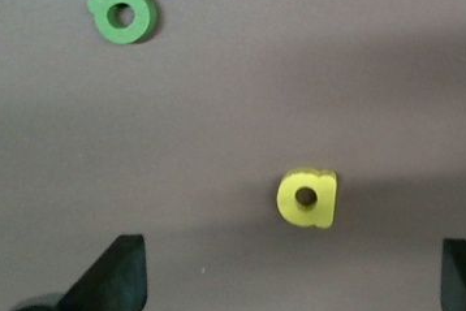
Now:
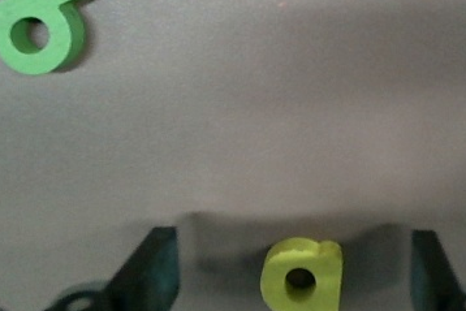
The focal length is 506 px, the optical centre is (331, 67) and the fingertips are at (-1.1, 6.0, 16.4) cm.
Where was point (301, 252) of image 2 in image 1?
[307, 175]
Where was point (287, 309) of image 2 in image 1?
[295, 217]
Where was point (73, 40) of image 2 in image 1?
[150, 20]
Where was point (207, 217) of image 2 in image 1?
[240, 150]
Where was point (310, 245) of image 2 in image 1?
[313, 170]
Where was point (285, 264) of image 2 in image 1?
[295, 184]
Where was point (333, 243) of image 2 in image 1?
[330, 171]
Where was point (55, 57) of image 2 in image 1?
[137, 32]
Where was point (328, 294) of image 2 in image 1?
[326, 207]
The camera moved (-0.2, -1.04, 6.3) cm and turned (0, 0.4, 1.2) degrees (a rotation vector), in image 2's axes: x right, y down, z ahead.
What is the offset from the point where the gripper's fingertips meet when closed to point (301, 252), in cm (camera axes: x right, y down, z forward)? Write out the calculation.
In image 1: (307, 175)
Lens distortion: small
Without the rotation = (307, 175) rotated by (0, -0.4, -1.2) degrees = (306, 176)
Disparity in y = 176 − 252 = -76 px
Pixels from centre = 176 − 67 = 109 px
Depth = (focal length × move down − pixels from centre × move ahead) ÷ disparity = (506 × (-1.04) − 109 × 6.3) ÷ (-76) = (-526.24 − 686.7) ÷ (-76) = -1212.94 ÷ (-76) = 16.0 cm
Right of the camera = (x − centre x) × depth ÷ focal length = (301 − 331) × 16.0 ÷ 506 = -0.9 cm
Down from the camera = (y − centre y) × depth ÷ focal length = (252 − 67) × 16.0 ÷ 506 = 5.8 cm
From the fingertips = (right, down, depth) − fingertips = (-0.9, 5.8, 16.0) − (-1.1, 6.0, 16.4) = (0.2, -0.2, -0.4) cm
Between the fingers? yes
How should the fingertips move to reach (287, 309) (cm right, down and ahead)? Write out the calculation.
In image 1: (295, 217)
Lens distortion: small
Without the rotation = (295, 217) rotated by (0, -0.4, -1.2) degrees = (295, 218)
Disparity in y = 218 − 309 = -91 px
Pixels from centre = 218 − 67 = 151 px
Depth = (focal length × move down − pixels from centre × move ahead) ÷ disparity = (506 × (-1.04) − 151 × 6.3) ÷ (-91) = (-526.24 − 951.3) ÷ (-91) = -1477.54 ÷ (-91) = 16.2 cm
Right of the camera = (x − centre x) × depth ÷ focal length = (287 − 331) × 16.2 ÷ 506 = -1.4 cm
Down from the camera = (y − centre y) × depth ÷ focal length = (309 − 67) × 16.2 ÷ 506 = 7.7 cm
From the fingertips = (right, down, depth) − fingertips = (-1.4, 7.7, 16.2) − (-1.1, 6.0, 16.4) = (-0.3, 1.7, -0.2) cm
Between the fingers? no
